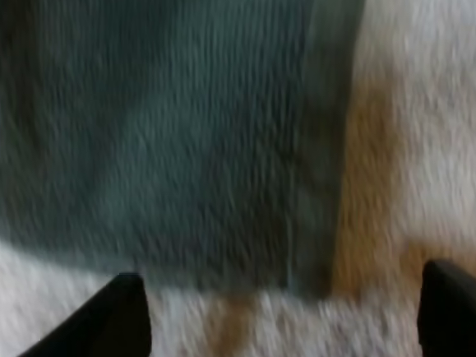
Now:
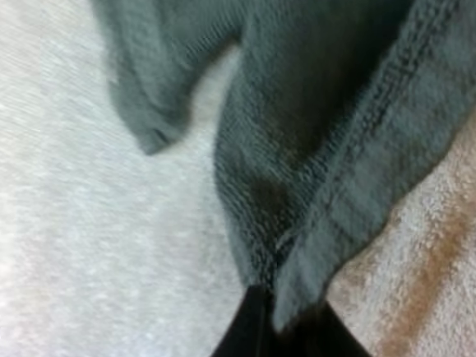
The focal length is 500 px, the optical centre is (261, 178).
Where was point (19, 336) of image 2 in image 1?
out of view
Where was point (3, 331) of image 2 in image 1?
out of view
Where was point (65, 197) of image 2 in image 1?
out of view
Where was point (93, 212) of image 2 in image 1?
out of view
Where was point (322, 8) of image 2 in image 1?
out of view
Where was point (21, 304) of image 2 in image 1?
out of view
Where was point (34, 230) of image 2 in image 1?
out of view
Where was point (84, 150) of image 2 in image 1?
out of view
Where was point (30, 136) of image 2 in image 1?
out of view
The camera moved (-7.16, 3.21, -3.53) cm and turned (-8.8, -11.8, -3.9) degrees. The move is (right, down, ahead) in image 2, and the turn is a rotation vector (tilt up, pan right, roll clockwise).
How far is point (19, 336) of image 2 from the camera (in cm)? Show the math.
Match in image 1: out of view, so can't triangulate
Estimated depth ≈ 33.4 cm
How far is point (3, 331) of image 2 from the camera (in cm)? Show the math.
Match in image 1: out of view, so can't triangulate
Estimated depth ≈ 33.9 cm
